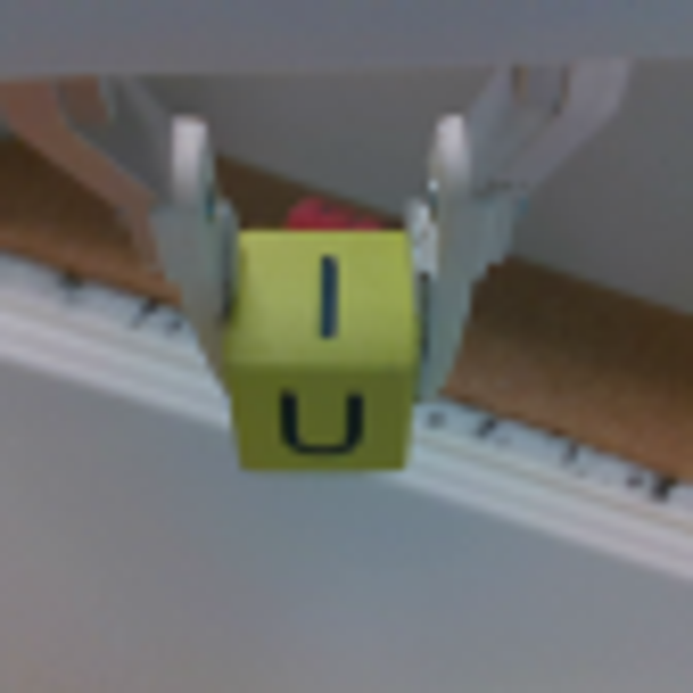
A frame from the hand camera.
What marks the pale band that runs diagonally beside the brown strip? It has a row of small dark marks along it.
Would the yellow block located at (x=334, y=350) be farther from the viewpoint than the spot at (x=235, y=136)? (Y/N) N
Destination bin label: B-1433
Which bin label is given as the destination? The destination bin label is B-1433.
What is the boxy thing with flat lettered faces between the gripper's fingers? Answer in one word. Block
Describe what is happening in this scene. A two-fingered gripper is holding a yellow-green block with dark letters on it. Behind and below it, a brown strip and a pale band with dark marks run diagonally across the view. Something red is partly hidden behind the block, and the area in the foreground is plain and greyish.
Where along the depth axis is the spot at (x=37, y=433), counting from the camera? approximately 26.4 cm
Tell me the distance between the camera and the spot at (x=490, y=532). approximately 26.8 cm
